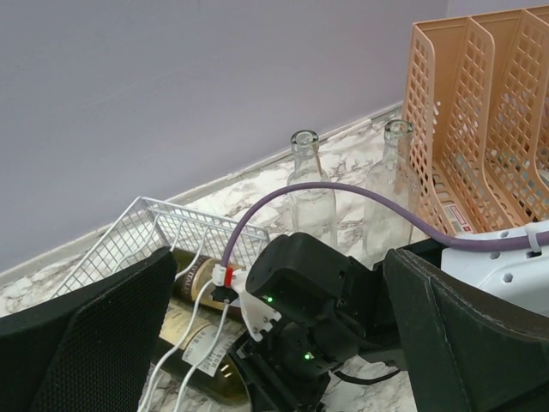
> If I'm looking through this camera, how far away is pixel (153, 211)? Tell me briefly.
Approximately 539 mm.
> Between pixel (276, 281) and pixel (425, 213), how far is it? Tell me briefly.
Somewhere around 396 mm.
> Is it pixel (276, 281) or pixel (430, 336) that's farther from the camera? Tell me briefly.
The more distant is pixel (276, 281).
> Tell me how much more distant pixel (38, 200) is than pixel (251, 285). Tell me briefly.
Something like 334 mm.
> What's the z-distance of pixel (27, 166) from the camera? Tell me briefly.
I'd say 596 mm.
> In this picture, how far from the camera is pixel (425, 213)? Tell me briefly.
Close to 587 mm.
